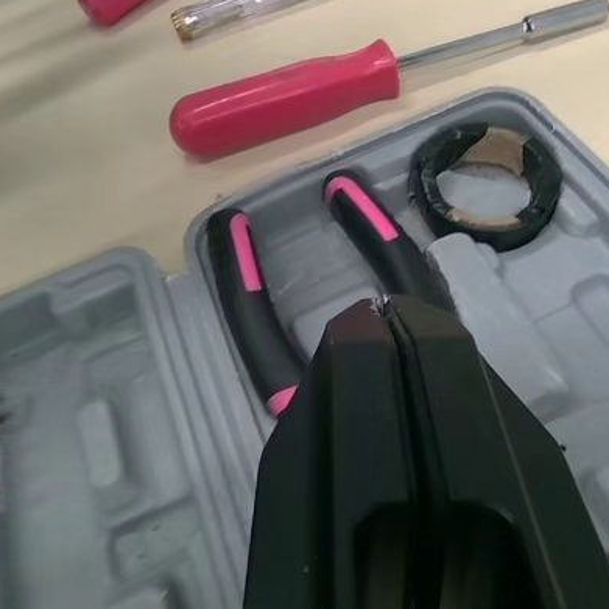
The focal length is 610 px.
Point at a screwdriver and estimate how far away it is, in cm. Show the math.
Position in the image: (220, 120)
Opposite edges: (382, 41), (398, 95)
Size in pixels = √((398 - 382)² + (95 - 41)²) = 56 px
True size ≈ 2.2 cm
Distance from the camera = focal length × true size / size in pixels = 610 × 2.2 / 56 = 24.0 cm
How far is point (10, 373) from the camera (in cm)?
18.5
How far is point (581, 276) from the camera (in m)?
0.177
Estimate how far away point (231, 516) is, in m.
0.146
